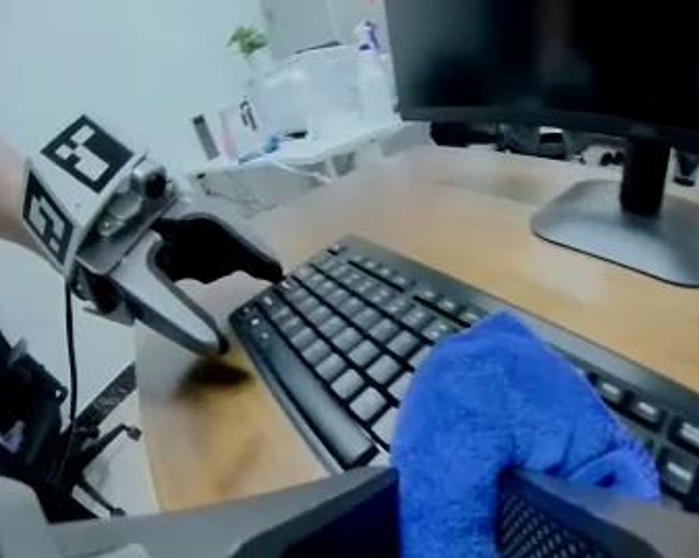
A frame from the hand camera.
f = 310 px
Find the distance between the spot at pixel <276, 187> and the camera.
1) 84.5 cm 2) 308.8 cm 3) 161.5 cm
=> 3)
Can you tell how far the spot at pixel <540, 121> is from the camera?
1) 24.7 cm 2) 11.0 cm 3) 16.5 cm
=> 1)
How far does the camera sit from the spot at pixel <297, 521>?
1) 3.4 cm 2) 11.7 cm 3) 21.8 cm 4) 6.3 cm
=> 4)
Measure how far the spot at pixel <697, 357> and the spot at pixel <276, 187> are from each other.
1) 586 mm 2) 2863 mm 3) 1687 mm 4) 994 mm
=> 3)
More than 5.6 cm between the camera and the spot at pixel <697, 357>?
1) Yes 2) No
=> 1)
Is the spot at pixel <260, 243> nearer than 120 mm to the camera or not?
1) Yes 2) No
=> 2)
